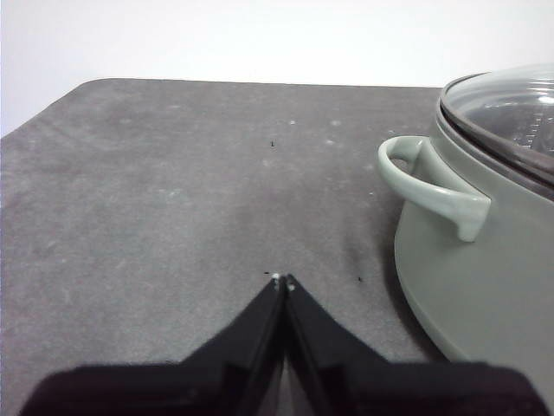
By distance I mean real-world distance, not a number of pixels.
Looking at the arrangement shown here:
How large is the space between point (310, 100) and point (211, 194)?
1.035ft

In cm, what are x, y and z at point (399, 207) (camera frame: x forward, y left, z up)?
(37.9, -11.2, 0.1)

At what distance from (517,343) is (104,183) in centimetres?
38.6

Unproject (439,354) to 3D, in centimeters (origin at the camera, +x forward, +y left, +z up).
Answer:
(24.4, -9.6, -9.0)

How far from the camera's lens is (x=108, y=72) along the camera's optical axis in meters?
0.746

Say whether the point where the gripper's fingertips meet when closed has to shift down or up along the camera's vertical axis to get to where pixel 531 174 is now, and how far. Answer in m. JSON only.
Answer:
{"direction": "up", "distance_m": 0.040}

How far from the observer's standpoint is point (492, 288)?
0.595 feet

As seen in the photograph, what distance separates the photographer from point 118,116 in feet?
1.879

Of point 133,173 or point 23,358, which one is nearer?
point 23,358

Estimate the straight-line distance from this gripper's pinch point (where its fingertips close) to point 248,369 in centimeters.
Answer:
5.9

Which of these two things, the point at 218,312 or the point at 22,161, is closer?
the point at 218,312

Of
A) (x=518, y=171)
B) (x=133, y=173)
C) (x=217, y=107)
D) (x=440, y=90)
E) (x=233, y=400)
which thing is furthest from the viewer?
(x=440, y=90)

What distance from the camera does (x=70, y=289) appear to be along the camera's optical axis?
285mm

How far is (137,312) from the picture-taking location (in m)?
0.269

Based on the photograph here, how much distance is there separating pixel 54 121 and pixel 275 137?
0.314 meters

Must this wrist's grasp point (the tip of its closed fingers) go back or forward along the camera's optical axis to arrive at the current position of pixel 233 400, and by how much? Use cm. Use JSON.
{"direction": "back", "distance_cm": 7.1}

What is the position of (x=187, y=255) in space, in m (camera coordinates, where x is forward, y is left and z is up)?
(0.319, 0.078, -0.038)

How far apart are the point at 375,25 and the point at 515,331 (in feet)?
2.138

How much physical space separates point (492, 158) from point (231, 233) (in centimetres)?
22.4

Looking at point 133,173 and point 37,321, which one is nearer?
point 37,321

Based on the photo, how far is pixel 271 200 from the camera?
390mm

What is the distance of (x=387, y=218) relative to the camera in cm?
36.6

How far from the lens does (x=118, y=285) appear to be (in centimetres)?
29.0

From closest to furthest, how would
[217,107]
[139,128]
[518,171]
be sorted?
[518,171], [139,128], [217,107]

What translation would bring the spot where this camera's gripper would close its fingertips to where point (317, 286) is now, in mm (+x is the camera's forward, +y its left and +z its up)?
(160, -25, -31)

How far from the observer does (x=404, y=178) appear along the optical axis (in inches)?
7.43

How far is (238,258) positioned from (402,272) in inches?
5.13
